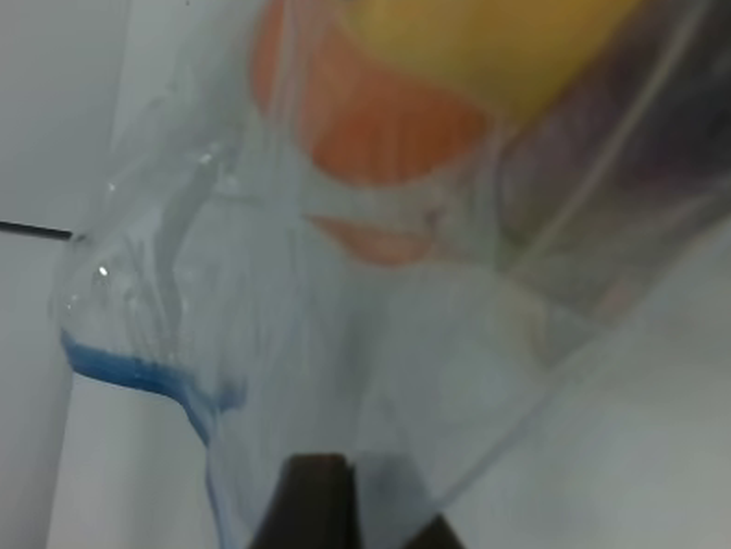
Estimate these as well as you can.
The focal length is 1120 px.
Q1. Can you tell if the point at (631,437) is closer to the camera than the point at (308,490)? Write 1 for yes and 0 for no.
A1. 0

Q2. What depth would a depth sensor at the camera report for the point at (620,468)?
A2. Close to 10.1 in.

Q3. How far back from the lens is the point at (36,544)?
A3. I'd estimate 28.3 in.

